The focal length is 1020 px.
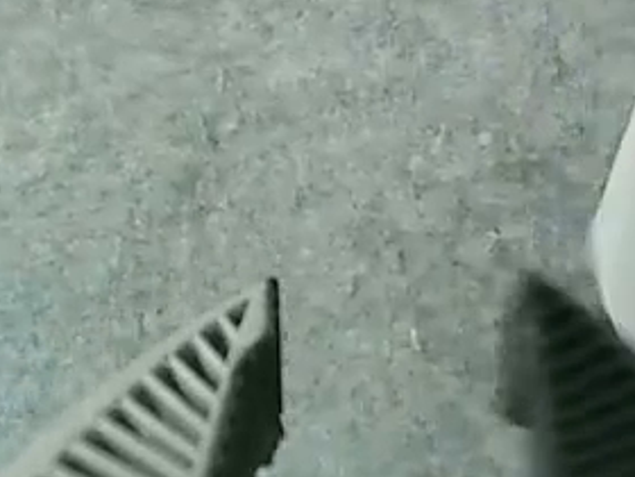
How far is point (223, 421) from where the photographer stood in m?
0.104

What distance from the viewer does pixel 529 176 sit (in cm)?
33.5

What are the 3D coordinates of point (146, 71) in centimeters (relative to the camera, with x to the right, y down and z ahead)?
(-6.3, -6.1, 37.4)

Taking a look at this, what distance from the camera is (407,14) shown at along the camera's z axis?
367mm

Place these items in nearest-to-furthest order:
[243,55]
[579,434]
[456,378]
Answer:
[579,434] < [456,378] < [243,55]

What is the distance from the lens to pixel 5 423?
331 millimetres

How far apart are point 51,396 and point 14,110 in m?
0.109

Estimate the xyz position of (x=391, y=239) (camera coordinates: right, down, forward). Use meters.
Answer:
(0.024, 0.000, 0.334)

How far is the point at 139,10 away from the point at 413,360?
6.76 inches

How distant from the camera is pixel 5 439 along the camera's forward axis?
32.9cm

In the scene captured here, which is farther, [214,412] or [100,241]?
[100,241]

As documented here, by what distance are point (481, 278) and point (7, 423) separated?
154mm

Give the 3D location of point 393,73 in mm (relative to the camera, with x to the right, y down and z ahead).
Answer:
(27, -58, 358)

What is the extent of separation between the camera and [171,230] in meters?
0.348

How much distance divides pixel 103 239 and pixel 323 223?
0.245 feet

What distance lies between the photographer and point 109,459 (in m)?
0.098

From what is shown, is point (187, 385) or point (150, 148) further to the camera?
point (150, 148)

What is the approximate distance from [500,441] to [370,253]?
0.071m

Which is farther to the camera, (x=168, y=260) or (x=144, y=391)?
(x=168, y=260)

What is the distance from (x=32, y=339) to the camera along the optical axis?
34.0cm

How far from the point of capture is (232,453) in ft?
0.345

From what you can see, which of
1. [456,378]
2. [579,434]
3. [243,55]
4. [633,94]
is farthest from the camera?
[243,55]

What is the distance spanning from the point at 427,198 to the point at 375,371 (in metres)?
0.060
